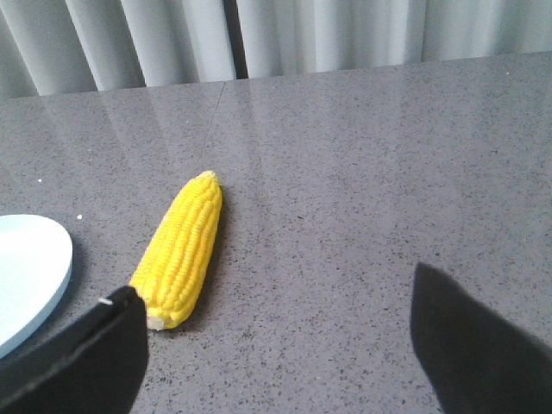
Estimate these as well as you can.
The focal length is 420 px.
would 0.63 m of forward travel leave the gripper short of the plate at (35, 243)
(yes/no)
No
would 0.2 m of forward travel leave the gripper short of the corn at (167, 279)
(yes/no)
No
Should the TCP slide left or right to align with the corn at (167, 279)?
Compared with the jaws, the corn at (167, 279) is off to the left.
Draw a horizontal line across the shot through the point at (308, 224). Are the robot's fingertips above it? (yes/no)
No.
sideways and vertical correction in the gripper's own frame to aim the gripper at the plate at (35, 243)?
The alignment correction needed for the plate at (35, 243) in gripper coordinates is 0.230 m left and 0.113 m down.
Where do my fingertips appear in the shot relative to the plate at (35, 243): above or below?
In the shot, the fingertips are below the plate at (35, 243).
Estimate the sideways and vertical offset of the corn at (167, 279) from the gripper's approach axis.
The sideways and vertical offset from the gripper's axis to the corn at (167, 279) is 0.080 m left and 0.092 m down.
